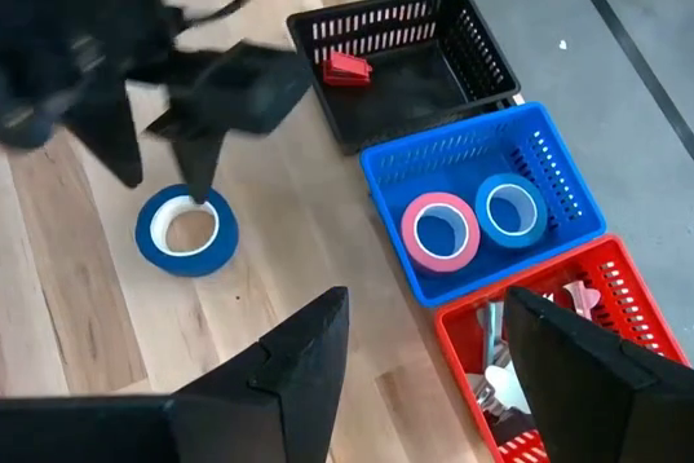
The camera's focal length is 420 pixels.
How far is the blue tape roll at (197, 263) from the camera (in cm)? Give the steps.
True size ≈ 6.3 cm
Edge pixels: (136, 230), (237, 230)
Size in pixels = 237 − 136 = 101 px
Distance = focal length × true size ÷ size in pixels = 420 × 6.3 ÷ 101 = 26.2 cm
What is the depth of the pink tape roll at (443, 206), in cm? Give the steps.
True size ≈ 5.9 cm
Edge pixels: (440, 193), (440, 272)
Size in pixels = 272 − 193 = 79 px
Distance = focal length × true size ÷ size in pixels = 420 × 5.9 ÷ 79 = 31.4 cm
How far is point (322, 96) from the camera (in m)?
0.31
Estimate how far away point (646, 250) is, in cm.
134.9
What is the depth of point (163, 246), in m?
0.28
